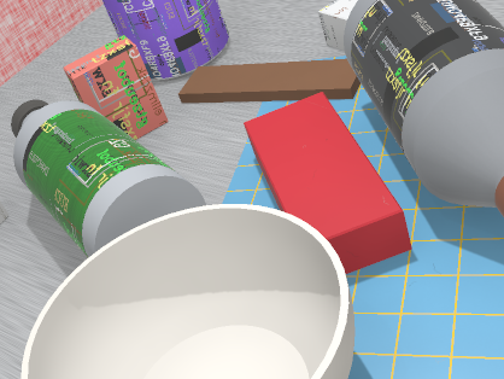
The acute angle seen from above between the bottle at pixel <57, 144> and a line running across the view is 55 deg.
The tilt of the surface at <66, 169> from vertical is 62 deg.
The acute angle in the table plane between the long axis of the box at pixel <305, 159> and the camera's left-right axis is 76 deg.
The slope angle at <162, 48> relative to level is 90 deg.
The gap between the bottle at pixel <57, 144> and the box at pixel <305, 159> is 33 millimeters.
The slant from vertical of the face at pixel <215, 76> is 90 deg.
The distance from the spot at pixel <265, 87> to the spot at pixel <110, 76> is 95 millimeters.
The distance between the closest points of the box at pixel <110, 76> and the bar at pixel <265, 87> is 15 millimeters.
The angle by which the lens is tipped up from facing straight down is 53 deg.
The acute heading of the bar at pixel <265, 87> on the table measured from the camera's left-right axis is 23 deg.
